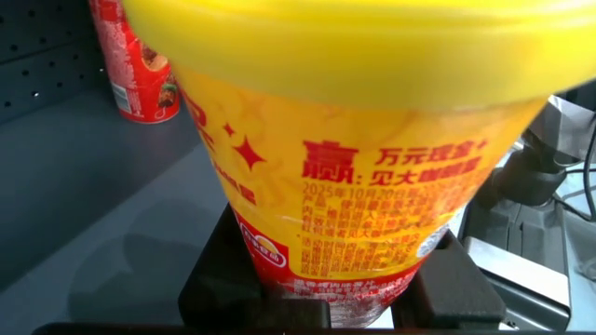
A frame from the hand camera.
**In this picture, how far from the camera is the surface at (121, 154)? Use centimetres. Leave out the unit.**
29.7

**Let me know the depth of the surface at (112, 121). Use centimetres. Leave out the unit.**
32.2

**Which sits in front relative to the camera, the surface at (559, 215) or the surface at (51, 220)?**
surface at (51, 220)

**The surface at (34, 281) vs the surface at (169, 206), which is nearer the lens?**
surface at (34, 281)

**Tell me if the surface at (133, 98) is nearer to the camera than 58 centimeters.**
yes

